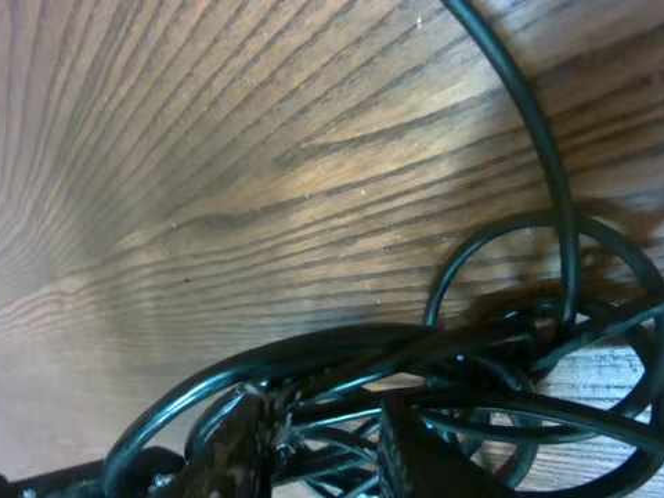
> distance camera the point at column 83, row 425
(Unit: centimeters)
44 cm
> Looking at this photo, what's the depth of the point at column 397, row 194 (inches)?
5 in
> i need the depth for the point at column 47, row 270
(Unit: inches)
12 in
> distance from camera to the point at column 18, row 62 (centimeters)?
21 cm
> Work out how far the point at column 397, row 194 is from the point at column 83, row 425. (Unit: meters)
0.45 m
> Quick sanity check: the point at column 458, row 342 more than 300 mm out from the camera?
no
